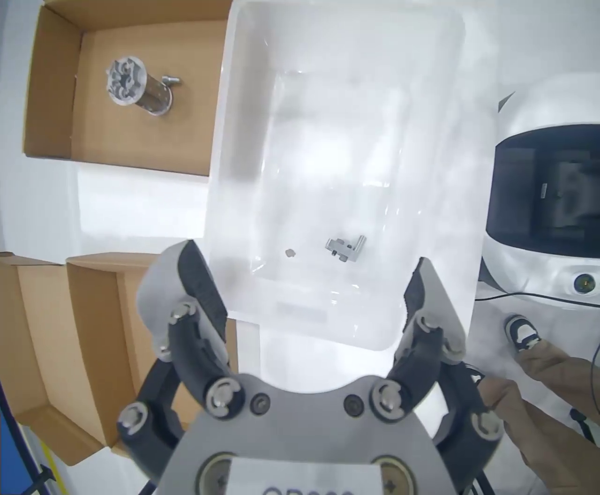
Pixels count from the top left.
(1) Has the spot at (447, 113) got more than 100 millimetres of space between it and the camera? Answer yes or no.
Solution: Yes
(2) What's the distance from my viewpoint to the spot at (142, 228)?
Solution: 33.4 centimetres
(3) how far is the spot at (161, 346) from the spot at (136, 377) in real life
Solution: 40.4 centimetres
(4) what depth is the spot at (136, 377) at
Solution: 36.4 centimetres
